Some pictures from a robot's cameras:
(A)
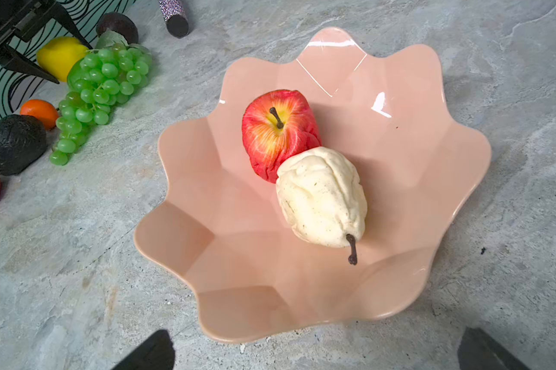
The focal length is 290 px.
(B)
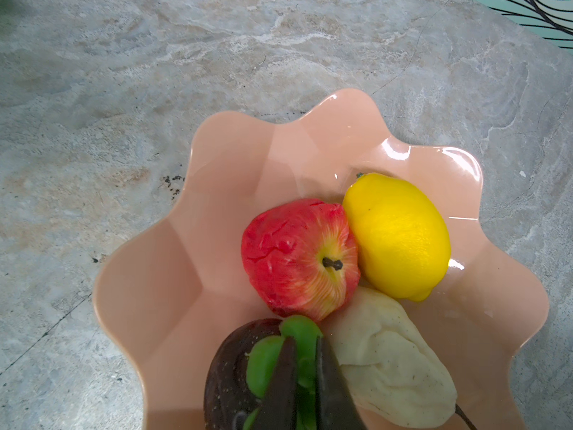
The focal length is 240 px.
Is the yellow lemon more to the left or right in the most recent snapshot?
right

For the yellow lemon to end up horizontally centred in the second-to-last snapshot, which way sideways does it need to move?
right

